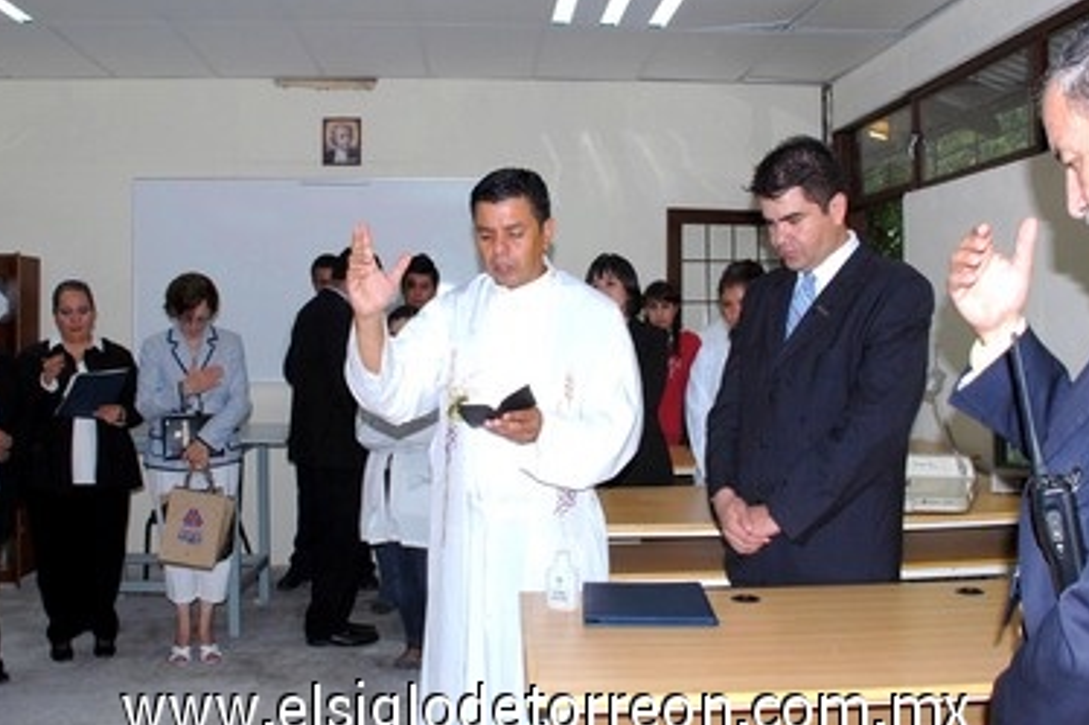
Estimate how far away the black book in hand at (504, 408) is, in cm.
236.8
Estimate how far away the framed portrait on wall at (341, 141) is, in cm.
700.8
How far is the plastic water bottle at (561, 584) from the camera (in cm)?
205.5
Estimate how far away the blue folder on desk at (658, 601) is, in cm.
202.6
